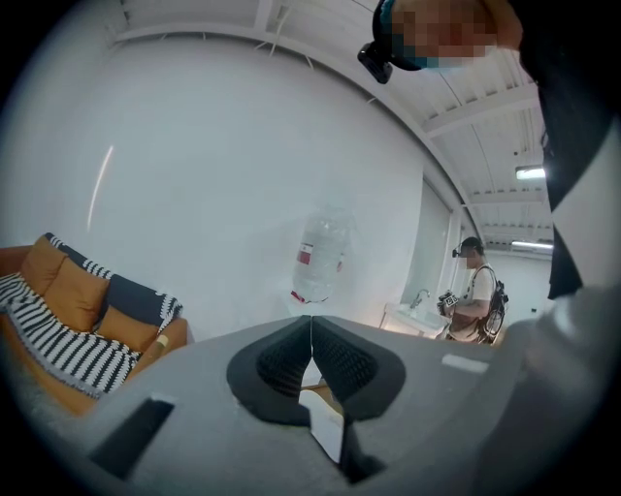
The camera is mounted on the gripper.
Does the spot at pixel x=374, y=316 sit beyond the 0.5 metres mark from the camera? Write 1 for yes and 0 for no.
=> 1
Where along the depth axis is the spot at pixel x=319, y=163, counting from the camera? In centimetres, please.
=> 92.1 centimetres
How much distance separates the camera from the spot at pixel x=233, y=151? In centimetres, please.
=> 71.4 centimetres
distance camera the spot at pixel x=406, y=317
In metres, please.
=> 1.075 metres
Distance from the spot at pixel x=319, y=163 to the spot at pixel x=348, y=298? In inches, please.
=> 39.8 inches
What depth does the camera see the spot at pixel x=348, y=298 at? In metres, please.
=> 1.071 metres
